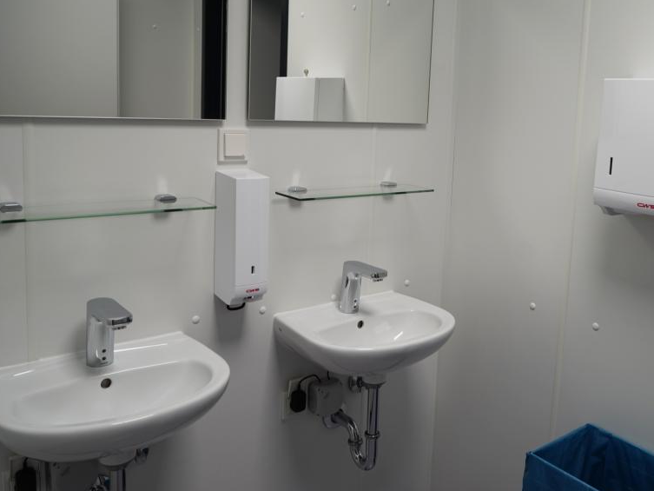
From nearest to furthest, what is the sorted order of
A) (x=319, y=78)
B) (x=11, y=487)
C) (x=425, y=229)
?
(x=11, y=487)
(x=319, y=78)
(x=425, y=229)

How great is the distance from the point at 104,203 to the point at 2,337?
348mm

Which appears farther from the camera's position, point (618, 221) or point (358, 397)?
point (358, 397)

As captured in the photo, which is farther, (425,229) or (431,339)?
(425,229)

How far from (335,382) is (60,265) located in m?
0.84

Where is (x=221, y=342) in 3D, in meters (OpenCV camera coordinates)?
(-0.27, 0.25, 1.81)

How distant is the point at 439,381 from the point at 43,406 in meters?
1.30

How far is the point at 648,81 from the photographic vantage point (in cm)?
147

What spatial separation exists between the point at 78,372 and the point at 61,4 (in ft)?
2.53

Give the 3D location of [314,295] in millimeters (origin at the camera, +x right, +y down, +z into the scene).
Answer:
(-34, 140, 1958)

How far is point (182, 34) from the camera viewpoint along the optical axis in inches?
64.0

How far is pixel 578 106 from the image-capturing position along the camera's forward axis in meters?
1.80

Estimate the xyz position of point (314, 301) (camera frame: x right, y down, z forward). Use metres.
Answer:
(-0.03, 0.16, 1.97)

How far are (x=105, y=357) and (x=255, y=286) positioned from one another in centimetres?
37

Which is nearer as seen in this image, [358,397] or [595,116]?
[595,116]

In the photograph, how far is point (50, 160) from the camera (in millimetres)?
1490

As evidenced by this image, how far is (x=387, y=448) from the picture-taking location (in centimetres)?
224

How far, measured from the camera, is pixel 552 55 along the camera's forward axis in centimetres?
185

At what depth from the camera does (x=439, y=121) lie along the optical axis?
2.15 metres

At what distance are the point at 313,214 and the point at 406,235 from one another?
1.23 feet

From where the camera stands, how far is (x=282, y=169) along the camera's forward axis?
1.83 metres

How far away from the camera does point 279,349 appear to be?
1917 mm

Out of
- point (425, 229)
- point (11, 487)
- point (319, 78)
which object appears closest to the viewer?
point (11, 487)
